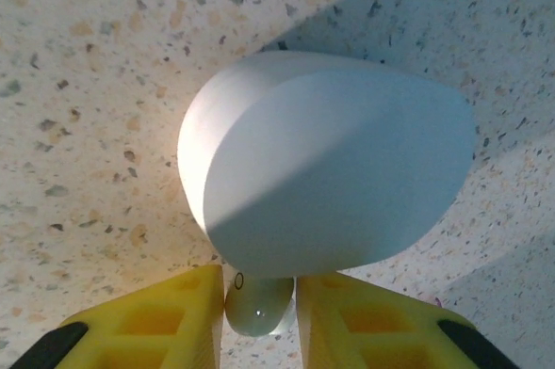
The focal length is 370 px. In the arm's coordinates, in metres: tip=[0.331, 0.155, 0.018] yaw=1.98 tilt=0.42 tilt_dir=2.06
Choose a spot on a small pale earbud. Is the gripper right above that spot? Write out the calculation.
Small pale earbud: at (258, 305)
Where the gripper would land: (260, 283)
Error right in the picture: about -0.004 m
Error up in the picture: about 0.002 m
Picture right, in the arm's axes = (cos(yaw), sin(yaw)) = (cos(1.98), sin(1.98)) = (-0.398, 0.917)
Picture up, in the arm's axes = (-sin(yaw), cos(yaw)) = (-0.917, -0.398)
Move = error right * picture right + error up * picture up = -0.004 * (-0.398, 0.917) + 0.002 * (-0.917, -0.398) = (0.000, -0.004) m
New position = tip + move = (0.331, 0.155) + (0.000, -0.004) = (0.331, 0.151) m
Length of the move = sqrt(0.000^2 + (-0.004)^2) = 0.004 m
Lined up (within 0.02 m)? 0.004 < 0.02, so yes
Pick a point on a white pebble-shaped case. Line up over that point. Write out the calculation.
White pebble-shaped case: at (330, 162)
Where the gripper would land: (260, 283)
Error right in the picture: about 0.003 m
Error up in the picture: about 0.043 m
Picture right, in the arm's axes = (cos(yaw), sin(yaw)) = (cos(1.98), sin(1.98)) = (-0.398, 0.917)
Picture up, in the arm's axes = (-sin(yaw), cos(yaw)) = (-0.917, -0.398)
Move = error right * picture right + error up * picture up = 0.003 * (-0.398, 0.917) + 0.043 * (-0.917, -0.398) = (-0.041, -0.014) m
New position = tip + move = (0.331, 0.155) + (-0.041, -0.014) = (0.290, 0.141) m
Length of the move = sqrt((-0.041)^2 + (-0.014)^2) = 0.043 m
Lined up before the move (within 0.02 m)? 0.043 >= 0.02, so no
